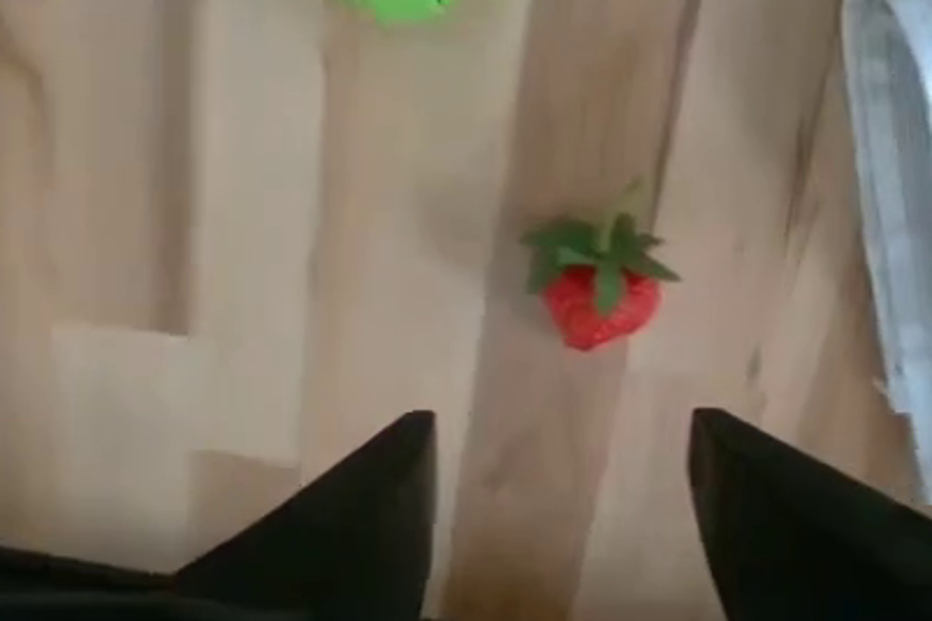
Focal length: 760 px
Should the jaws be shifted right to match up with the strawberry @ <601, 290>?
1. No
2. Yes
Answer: 2
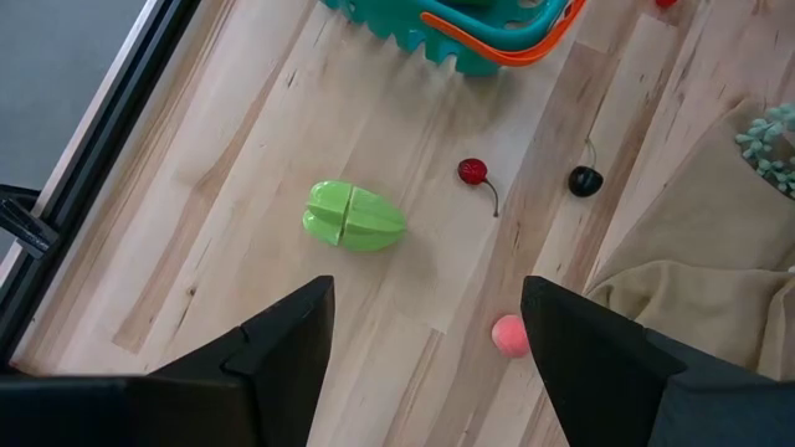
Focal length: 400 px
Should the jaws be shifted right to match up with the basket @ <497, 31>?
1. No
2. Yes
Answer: 2
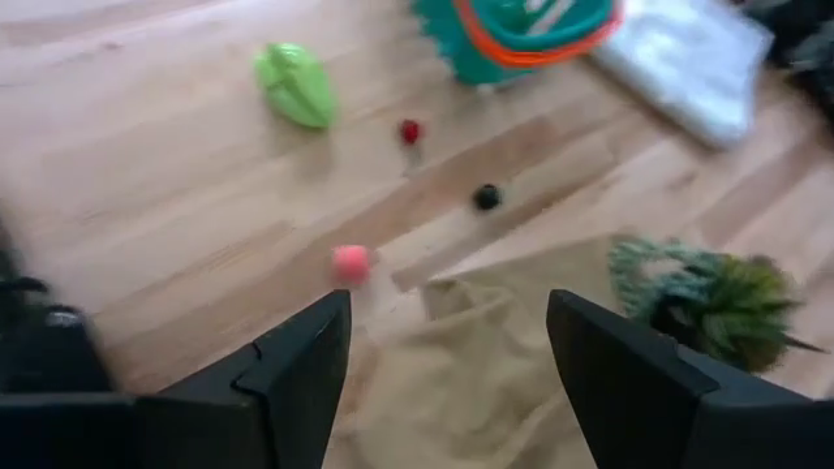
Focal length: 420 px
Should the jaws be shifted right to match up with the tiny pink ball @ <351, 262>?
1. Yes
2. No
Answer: 2
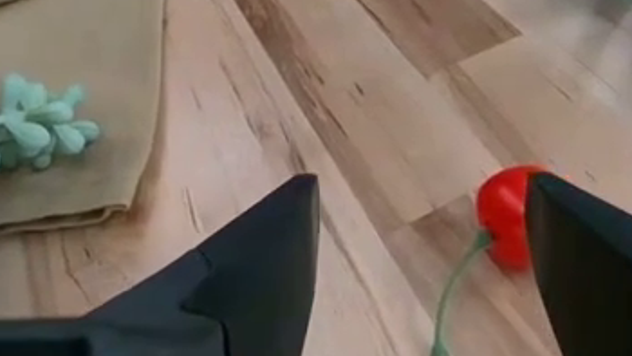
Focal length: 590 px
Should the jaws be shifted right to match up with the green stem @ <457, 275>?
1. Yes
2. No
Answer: 1
